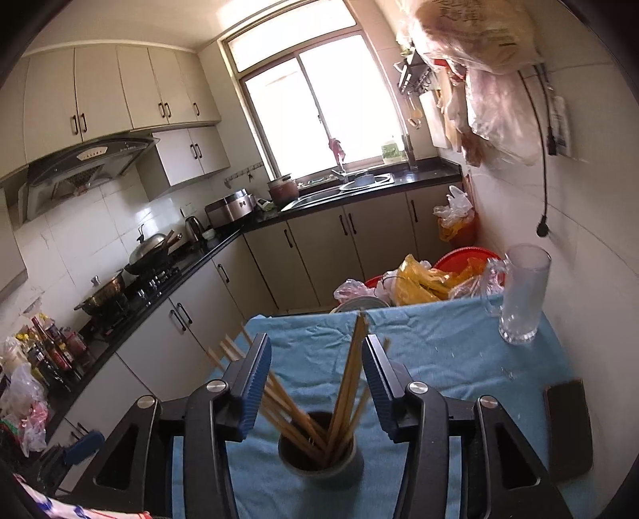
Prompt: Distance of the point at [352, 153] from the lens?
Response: 176.3 centimeters

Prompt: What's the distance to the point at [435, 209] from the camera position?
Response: 107.8 centimeters

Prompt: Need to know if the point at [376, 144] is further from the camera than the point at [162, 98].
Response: yep

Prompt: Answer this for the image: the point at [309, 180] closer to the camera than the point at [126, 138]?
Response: nope

